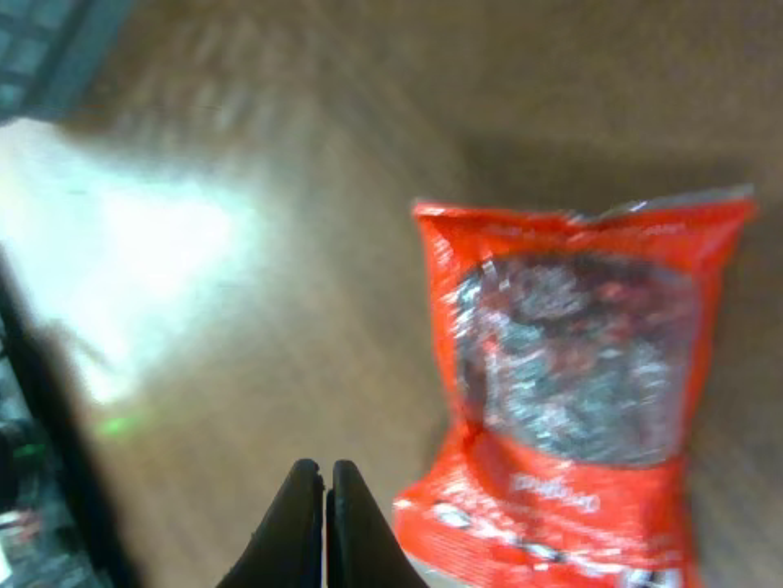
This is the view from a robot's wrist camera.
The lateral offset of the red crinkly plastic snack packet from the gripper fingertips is 3.5 inches to the right.
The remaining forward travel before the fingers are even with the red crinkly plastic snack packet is 3.8 inches.
